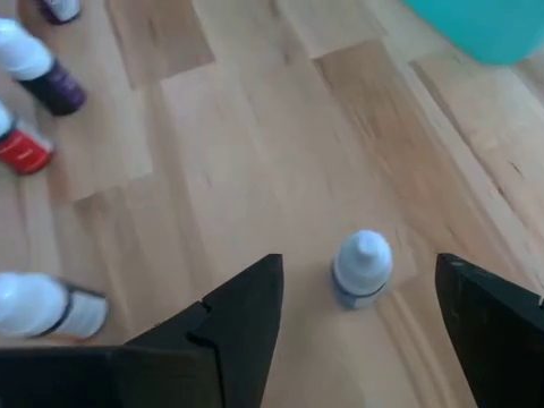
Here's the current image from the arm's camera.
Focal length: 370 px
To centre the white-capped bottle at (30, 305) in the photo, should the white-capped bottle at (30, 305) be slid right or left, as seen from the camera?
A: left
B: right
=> B
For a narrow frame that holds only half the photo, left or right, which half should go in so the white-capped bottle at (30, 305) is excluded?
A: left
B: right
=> B
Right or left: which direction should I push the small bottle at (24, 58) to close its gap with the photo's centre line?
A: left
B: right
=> B
